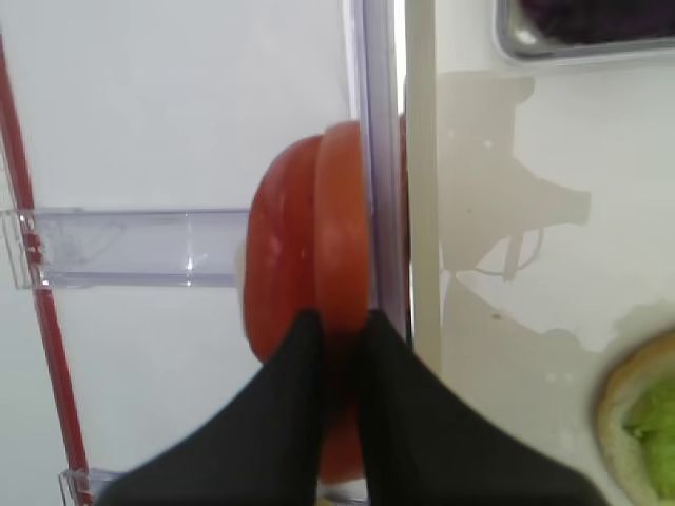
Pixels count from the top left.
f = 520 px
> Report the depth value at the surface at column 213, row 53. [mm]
204 millimeters
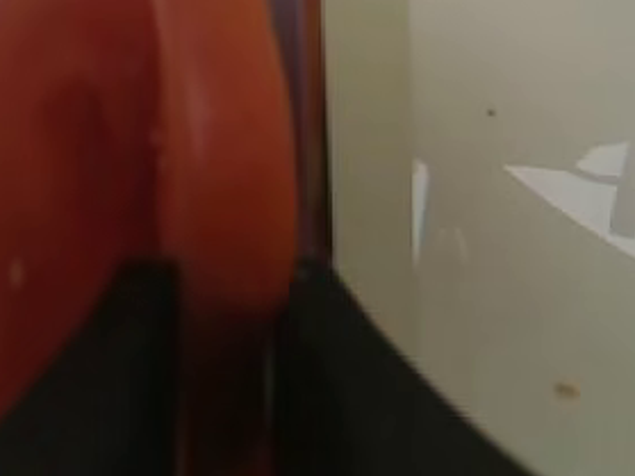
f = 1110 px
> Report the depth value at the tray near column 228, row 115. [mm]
101 millimeters
